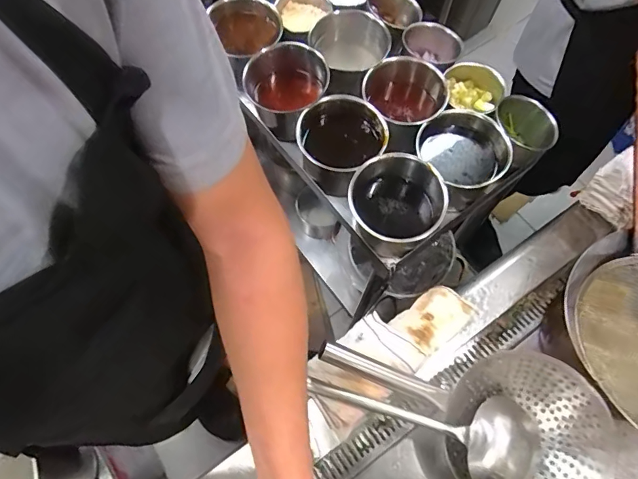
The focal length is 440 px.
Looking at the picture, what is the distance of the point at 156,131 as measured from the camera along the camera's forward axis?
27.0cm

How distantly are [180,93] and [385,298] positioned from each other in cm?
82.8

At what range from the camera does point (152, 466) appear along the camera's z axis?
1354 mm

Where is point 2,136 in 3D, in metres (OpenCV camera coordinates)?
(-0.134, -0.043, 0.187)

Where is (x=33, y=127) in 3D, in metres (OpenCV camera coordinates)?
(-0.128, -0.050, 0.198)

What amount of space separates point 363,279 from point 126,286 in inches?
29.72

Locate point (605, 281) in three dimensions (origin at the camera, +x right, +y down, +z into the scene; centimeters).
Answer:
(39.6, 5.7, 60.9)

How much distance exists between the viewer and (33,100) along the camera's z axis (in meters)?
0.192

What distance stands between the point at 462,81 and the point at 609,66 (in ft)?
0.864

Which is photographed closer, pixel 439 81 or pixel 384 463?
pixel 384 463

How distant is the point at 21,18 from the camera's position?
17.4 centimetres

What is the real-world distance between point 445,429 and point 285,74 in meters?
0.719

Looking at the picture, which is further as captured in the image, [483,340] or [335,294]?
[335,294]

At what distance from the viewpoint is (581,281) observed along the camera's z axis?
2.013ft

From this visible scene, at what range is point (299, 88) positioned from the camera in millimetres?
923

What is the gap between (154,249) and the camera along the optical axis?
381mm

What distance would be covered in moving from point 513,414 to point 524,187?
29.16 inches

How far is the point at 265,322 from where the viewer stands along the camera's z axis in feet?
1.224

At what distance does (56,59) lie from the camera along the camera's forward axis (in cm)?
19.1

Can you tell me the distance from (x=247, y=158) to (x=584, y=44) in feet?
2.702

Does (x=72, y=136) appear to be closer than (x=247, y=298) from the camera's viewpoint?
Yes

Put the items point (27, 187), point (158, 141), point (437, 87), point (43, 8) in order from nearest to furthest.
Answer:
point (43, 8), point (27, 187), point (158, 141), point (437, 87)

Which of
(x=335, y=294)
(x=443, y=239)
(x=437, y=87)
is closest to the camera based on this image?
(x=437, y=87)
